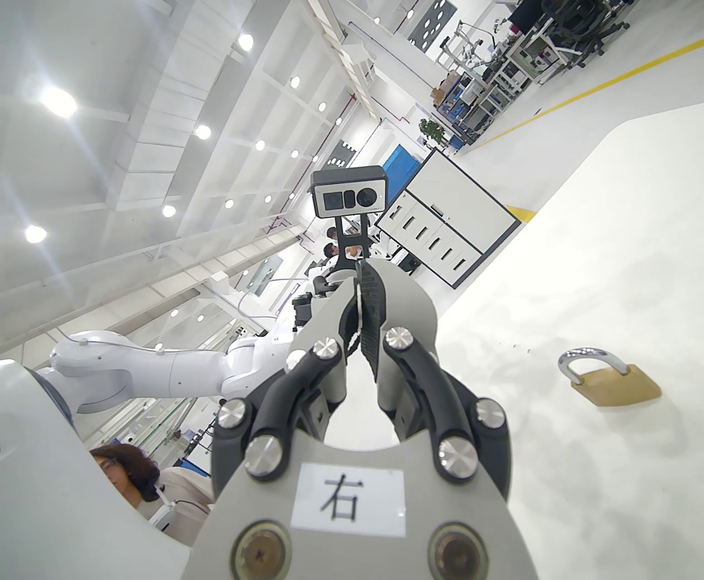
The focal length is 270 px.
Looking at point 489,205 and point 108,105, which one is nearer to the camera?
point 489,205

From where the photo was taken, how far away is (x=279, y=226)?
6654mm

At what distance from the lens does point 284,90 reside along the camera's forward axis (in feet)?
14.36

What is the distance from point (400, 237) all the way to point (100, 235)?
3.94m

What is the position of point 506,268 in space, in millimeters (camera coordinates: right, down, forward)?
(242, -12, 426)

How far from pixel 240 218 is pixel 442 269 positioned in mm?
5017

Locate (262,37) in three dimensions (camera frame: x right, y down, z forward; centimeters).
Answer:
(-131.3, -322.4, 330.7)

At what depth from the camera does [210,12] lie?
2.54 meters

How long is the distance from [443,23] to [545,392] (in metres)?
7.58

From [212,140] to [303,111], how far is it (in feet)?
7.57

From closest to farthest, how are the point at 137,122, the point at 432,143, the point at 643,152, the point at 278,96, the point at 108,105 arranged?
the point at 643,152 < the point at 108,105 < the point at 137,122 < the point at 278,96 < the point at 432,143

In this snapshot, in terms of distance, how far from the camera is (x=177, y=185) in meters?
3.85

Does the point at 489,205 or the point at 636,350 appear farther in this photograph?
the point at 489,205

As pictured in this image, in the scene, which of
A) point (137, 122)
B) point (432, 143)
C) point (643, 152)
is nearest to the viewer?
point (643, 152)

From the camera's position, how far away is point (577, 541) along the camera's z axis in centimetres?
14.5

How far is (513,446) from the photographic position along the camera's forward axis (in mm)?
230

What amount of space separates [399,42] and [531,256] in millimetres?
6518

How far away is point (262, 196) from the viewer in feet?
19.61

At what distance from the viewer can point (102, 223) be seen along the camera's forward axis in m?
3.13

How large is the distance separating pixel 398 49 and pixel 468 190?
16.168 feet

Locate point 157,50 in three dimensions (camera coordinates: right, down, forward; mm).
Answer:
(-2149, -2400, 2482)

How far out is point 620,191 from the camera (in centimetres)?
29.7
